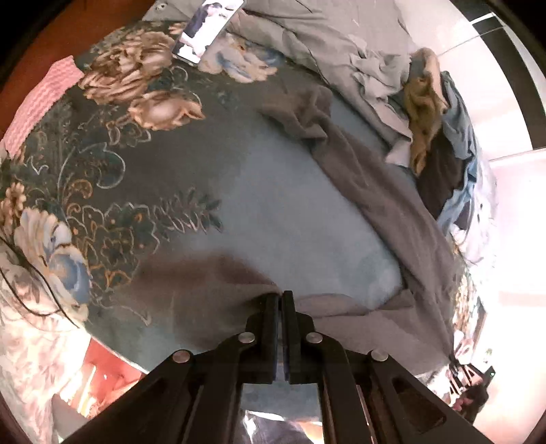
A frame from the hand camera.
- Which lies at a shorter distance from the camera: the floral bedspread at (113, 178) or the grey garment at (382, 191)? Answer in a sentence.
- Between the floral bedspread at (113, 178) and the grey garment at (382, 191), the lens is nearest to the floral bedspread.
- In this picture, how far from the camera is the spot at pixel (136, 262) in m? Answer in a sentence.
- The camera is separated from the spot at pixel (136, 262) by 0.228m.
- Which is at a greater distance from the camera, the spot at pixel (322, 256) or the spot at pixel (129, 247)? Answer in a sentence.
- Between the spot at pixel (129, 247) and the spot at pixel (322, 256), the one that lies farther from the camera is the spot at pixel (322, 256).
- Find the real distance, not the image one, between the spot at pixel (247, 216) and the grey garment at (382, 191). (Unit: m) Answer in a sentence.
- The grey garment at (382, 191) lies at a distance from the spot at pixel (247, 216) of about 0.283m.
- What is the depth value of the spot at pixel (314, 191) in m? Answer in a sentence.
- Relative to the camera, the spot at pixel (314, 191) sits at a depth of 0.340m.
